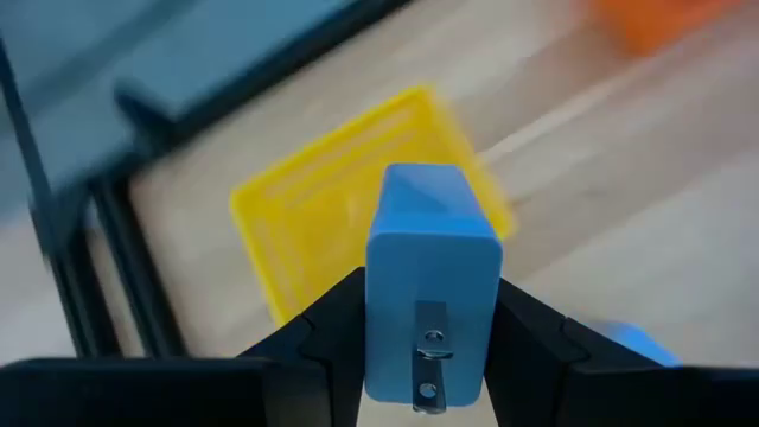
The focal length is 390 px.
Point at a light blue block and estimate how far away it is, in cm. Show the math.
Pixel: (433, 248)
Edges: (366, 281), (496, 287)
Apparent size = √((496 - 366)² + (287 - 281)²) = 130 px
Actual size ≈ 2.7 cm
Distance from the camera = focal length × actual size / apparent size = 390 × 2.7 / 130 = 8.1 cm
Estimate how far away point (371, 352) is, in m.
0.086
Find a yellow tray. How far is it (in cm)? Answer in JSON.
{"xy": [304, 206], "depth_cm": 26.2}
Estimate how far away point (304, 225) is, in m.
0.261
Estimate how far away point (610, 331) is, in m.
0.244
